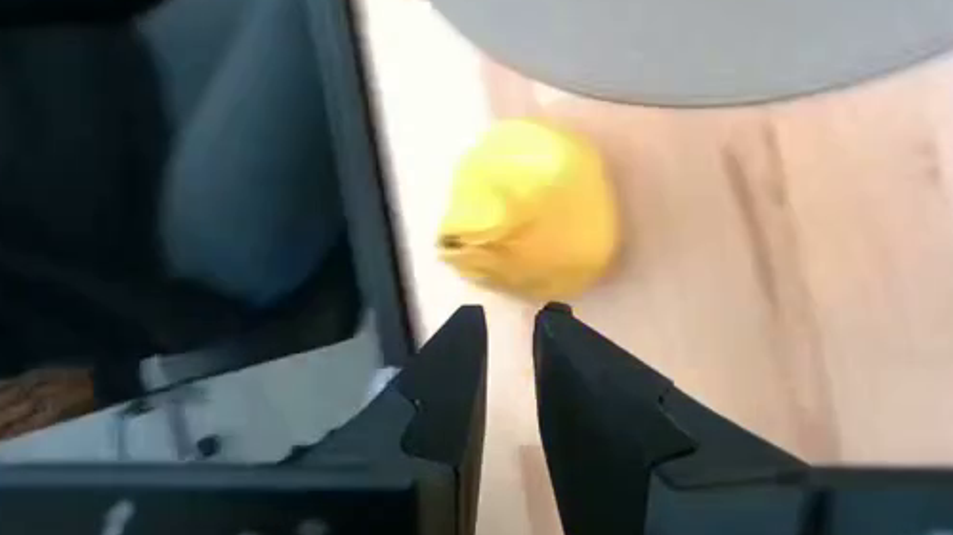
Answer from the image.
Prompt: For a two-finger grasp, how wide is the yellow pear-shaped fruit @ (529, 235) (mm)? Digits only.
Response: 68

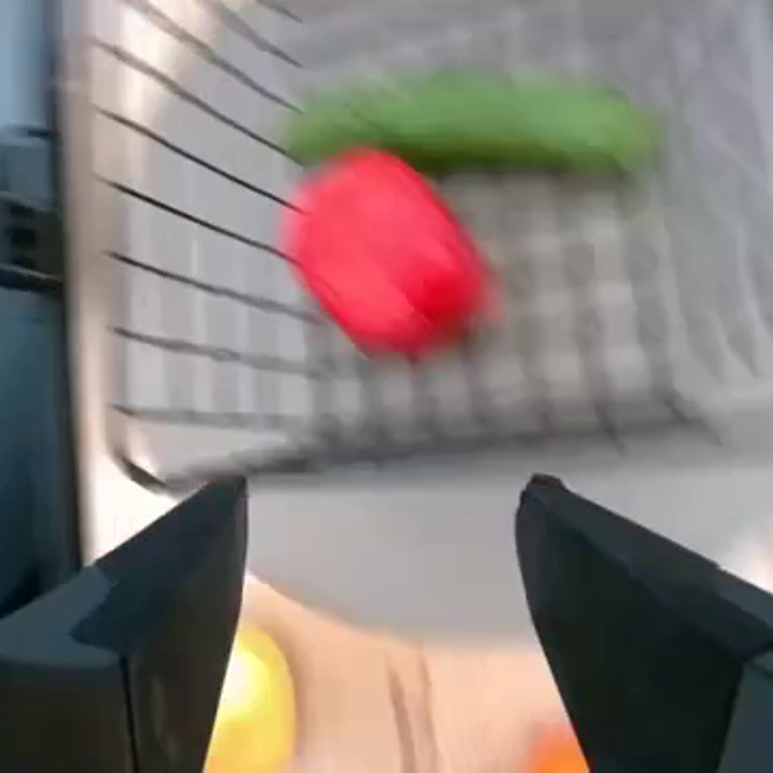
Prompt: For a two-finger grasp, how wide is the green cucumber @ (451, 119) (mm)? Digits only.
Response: 38

